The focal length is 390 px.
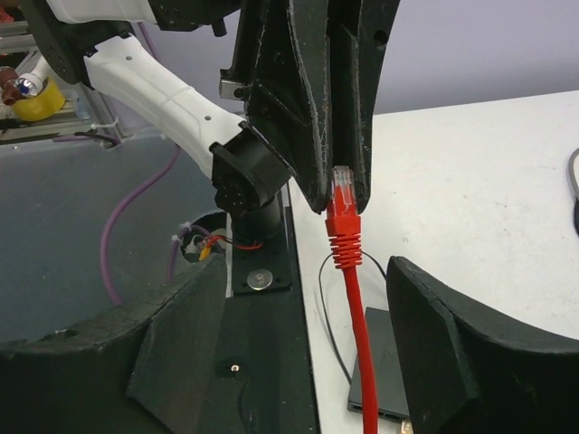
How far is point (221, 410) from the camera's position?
1.232 ft

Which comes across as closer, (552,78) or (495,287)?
(495,287)

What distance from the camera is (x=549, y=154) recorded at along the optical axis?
1.892ft

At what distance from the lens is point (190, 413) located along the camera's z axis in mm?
109

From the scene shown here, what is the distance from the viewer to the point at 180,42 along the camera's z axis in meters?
0.628

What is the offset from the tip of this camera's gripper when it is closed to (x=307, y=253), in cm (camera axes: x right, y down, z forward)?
(1.7, 2.8, 34.9)

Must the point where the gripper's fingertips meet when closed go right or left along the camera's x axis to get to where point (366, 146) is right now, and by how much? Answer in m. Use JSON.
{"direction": "right", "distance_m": 0.027}

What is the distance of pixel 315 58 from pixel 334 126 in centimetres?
2.9

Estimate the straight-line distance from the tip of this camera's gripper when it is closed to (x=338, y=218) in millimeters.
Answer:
26

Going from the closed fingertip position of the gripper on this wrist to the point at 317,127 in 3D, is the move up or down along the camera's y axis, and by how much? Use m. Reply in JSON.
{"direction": "up", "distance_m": 0.055}

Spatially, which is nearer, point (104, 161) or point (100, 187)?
point (100, 187)

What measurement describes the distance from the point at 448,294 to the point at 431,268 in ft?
1.262

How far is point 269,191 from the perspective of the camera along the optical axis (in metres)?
0.424

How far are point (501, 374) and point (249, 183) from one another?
360 mm

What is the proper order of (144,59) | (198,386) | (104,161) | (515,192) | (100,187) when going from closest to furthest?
1. (198,386)
2. (144,59)
3. (515,192)
4. (100,187)
5. (104,161)

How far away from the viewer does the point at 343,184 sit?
0.546 feet

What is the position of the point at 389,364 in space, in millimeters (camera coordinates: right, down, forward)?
(95, 140, 365)

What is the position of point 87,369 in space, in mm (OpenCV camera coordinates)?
(-30, 22, 59)

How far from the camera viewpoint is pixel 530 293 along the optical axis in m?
0.423

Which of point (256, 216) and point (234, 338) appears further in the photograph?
point (256, 216)

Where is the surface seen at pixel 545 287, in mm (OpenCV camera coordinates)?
(291, 80, 426)

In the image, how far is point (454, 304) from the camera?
92mm

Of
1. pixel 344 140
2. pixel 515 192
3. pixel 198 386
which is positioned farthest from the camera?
pixel 515 192

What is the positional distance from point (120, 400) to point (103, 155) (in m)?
0.696

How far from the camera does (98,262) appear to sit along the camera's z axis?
1.713ft

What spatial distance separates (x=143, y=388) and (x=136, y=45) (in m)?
0.471

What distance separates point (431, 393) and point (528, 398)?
46mm
